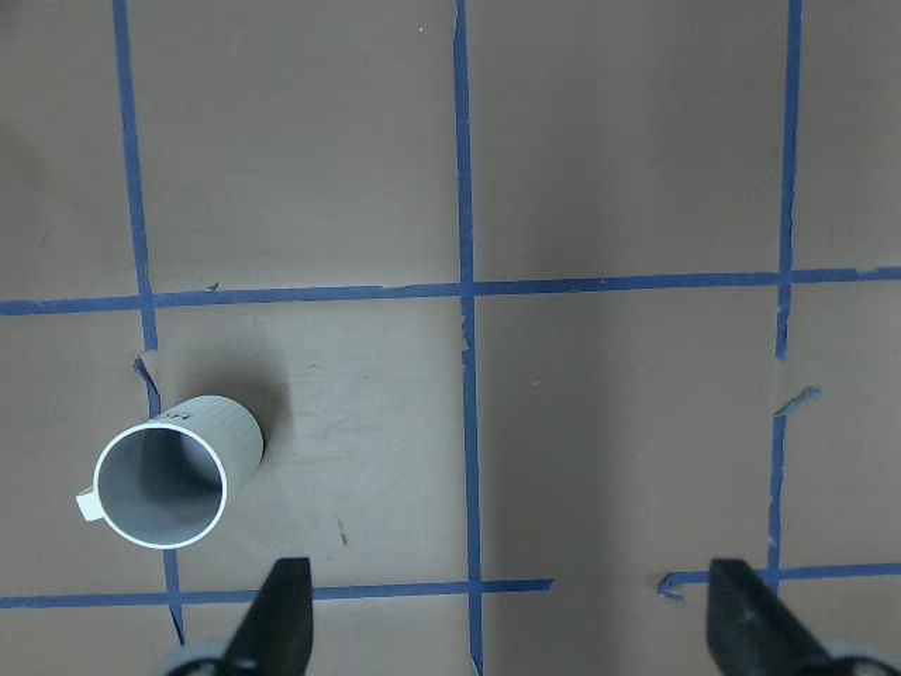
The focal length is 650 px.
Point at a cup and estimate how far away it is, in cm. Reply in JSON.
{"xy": [166, 475], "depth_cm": 48.1}
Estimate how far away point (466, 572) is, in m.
0.514
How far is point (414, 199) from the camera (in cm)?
47.5
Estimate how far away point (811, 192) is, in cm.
47.7
